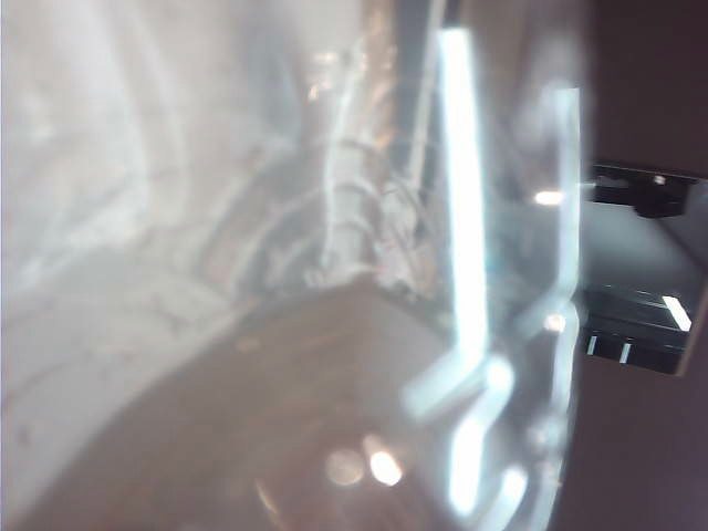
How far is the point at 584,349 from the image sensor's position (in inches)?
21.21

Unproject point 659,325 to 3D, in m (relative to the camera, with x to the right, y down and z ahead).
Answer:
(0.295, 0.061, 0.499)

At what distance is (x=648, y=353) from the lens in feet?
1.671

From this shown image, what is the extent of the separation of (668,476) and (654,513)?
5.1 centimetres

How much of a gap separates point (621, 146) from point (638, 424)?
287 mm

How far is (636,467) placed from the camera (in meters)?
0.542

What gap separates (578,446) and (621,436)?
0.048m

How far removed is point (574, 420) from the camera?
562mm

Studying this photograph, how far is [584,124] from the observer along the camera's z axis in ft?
1.604

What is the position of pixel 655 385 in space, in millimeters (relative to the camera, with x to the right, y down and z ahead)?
(299, 123, 513)

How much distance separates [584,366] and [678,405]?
9.2 cm

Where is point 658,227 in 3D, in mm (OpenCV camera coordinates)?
(283, -35, 480)

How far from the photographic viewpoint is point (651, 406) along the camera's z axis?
0.520 m

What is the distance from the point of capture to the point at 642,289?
49.9 centimetres

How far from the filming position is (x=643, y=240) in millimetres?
488

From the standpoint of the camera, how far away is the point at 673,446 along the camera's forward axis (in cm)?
51.8

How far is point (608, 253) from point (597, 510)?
0.982ft

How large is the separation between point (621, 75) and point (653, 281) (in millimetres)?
198
